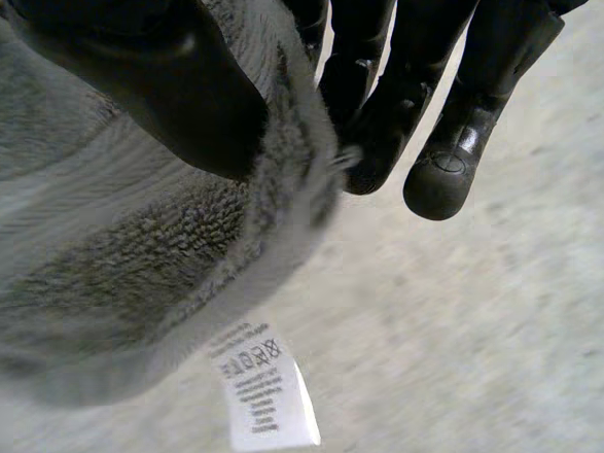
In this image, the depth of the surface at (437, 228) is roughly 56 centimeters.
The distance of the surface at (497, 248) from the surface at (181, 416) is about 46 centimeters.
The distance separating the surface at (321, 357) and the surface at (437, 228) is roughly 23 centimeters.
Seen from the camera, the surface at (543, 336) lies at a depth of 55 centimeters.
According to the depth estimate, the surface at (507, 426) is 53 centimeters from the camera.
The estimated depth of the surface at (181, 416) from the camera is 48 centimeters.
